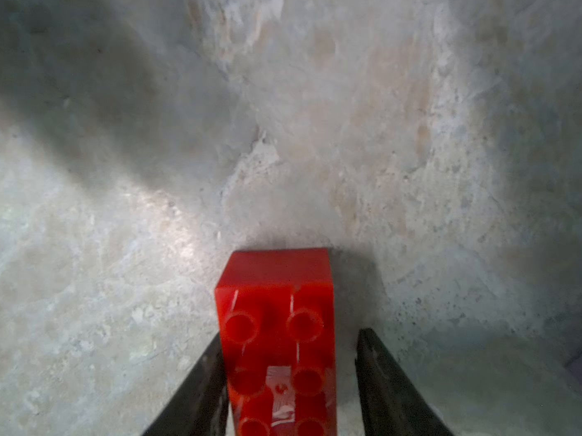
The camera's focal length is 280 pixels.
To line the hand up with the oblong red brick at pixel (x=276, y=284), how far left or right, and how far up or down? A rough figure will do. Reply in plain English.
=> Getting the TCP in line with the oblong red brick at pixel (x=276, y=284) takes 0 cm left and 3 cm up.
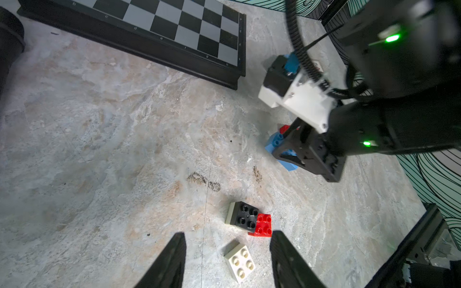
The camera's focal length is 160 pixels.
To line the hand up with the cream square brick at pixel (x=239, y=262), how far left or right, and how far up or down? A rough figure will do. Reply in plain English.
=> Getting the TCP in line with the cream square brick at pixel (x=239, y=262) takes 2 cm right and 14 cm down.
